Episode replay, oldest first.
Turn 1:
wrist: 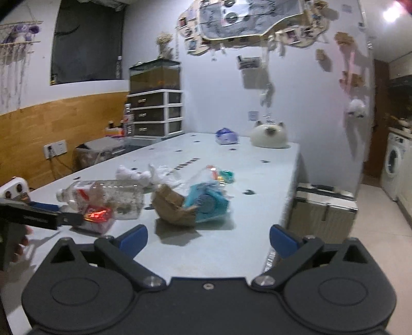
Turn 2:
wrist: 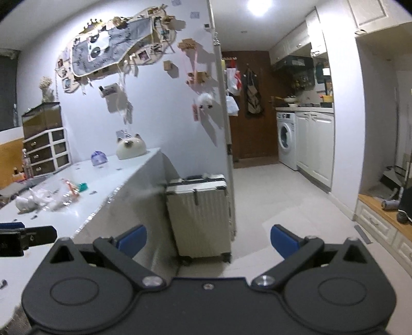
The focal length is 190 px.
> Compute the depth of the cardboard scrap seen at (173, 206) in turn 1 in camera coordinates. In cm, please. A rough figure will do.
About 29cm.
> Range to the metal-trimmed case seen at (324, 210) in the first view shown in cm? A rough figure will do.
About 78cm.
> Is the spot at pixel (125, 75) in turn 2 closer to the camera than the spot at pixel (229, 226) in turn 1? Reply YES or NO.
NO.
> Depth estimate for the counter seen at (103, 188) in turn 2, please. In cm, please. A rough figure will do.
About 56cm.
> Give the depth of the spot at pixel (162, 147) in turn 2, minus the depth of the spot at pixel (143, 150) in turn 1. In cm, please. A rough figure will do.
32cm.
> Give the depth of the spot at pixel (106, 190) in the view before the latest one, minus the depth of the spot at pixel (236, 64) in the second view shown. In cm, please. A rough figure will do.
-245cm.
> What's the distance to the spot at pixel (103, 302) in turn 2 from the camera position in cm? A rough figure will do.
About 4cm.
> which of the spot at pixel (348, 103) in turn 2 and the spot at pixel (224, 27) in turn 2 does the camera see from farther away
The spot at pixel (224, 27) in turn 2.
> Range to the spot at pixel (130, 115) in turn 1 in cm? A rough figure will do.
About 110cm.
